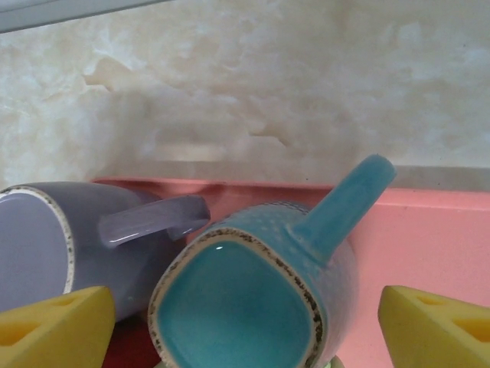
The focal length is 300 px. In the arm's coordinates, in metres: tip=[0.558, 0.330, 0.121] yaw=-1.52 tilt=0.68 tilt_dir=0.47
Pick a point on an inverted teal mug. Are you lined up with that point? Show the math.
Inverted teal mug: at (305, 252)
Where the gripper would land, going straight down: (247, 301)
Offset right in the picture ≈ 0.019 m
Offset up in the picture ≈ 0.015 m
Picture right, in the arm's axes = (cos(yaw), sin(yaw)) = (cos(-1.52), sin(-1.52)) = (0.051, -0.999)
Picture up, in the arm's axes = (-sin(yaw), cos(yaw)) = (0.999, 0.051)
Move = offset right · picture right + offset up · picture up = 0.019 · (0.051, -0.999) + 0.015 · (0.999, 0.051) = (0.016, -0.018) m
Target = tip + move = (0.558, 0.330) + (0.016, -0.018) = (0.574, 0.312) m
Distance to move = √(0.016² + (-0.018)²) = 0.024 m
Lined up (within 0.02 m)? 0.024 ≥ 0.02, so no
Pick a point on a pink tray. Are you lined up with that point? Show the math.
Pink tray: at (429, 231)
Where the gripper would land, going straight down: (247, 301)
Offset right in the picture ≈ 0.075 m
Offset up in the picture ≈ 0.022 m
Picture right, in the arm's axes = (cos(yaw), sin(yaw)) = (cos(-1.52), sin(-1.52)) = (0.051, -0.999)
Picture up, in the arm's axes = (-sin(yaw), cos(yaw)) = (0.999, 0.051)
Move = offset right · picture right + offset up · picture up = 0.075 · (0.051, -0.999) + 0.022 · (0.999, 0.051) = (0.026, -0.074) m
Target = tip + move = (0.558, 0.330) + (0.026, -0.074) = (0.584, 0.256) m
Distance to move = √(0.026² + (-0.074)²) = 0.078 m
Lined up (within 0.02 m)? 0.078 ≥ 0.02, so no
